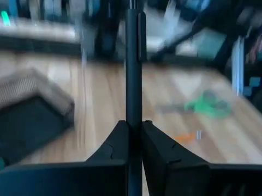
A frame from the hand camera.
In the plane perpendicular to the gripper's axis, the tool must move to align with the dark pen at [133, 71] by 0 cm to the left and 4 cm up.
